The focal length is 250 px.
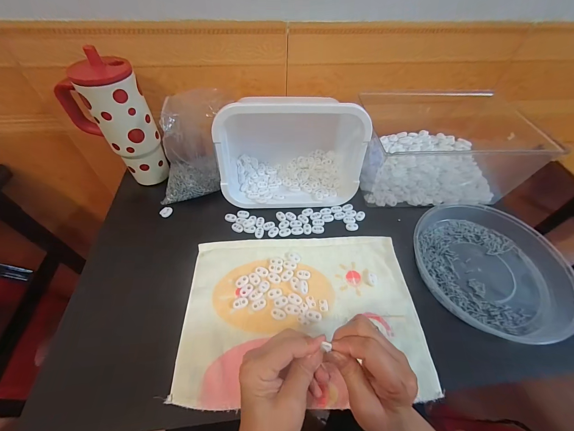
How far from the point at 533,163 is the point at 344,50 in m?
0.395

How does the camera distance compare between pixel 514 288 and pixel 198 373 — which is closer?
pixel 198 373

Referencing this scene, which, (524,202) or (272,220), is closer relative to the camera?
(272,220)

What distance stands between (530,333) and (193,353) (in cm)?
47.1

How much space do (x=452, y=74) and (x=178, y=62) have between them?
544mm

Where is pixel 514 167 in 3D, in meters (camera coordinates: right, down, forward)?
(0.435, -0.091, 0.480)

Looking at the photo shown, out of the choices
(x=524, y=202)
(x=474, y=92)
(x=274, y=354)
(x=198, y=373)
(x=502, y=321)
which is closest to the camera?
(x=274, y=354)

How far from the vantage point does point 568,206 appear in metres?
0.789

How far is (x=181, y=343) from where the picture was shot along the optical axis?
33.7cm

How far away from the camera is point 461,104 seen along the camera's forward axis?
22.03 inches

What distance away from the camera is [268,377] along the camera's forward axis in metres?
0.227

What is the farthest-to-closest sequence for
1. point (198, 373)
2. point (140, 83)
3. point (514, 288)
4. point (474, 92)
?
point (474, 92) → point (140, 83) → point (514, 288) → point (198, 373)

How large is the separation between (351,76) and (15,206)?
2.626ft

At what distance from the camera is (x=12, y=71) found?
43.8cm

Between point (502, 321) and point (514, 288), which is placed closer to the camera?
point (502, 321)

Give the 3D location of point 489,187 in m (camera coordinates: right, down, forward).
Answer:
(0.423, -0.058, 0.525)

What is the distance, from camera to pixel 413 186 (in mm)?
512

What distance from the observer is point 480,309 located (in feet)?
1.250

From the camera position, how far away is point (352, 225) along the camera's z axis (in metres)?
0.469

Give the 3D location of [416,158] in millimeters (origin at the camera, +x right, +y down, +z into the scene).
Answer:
(276, -120, 534)

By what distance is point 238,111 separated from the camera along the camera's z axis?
1.276 ft

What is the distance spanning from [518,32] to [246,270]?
0.657 m

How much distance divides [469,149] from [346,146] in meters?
0.308
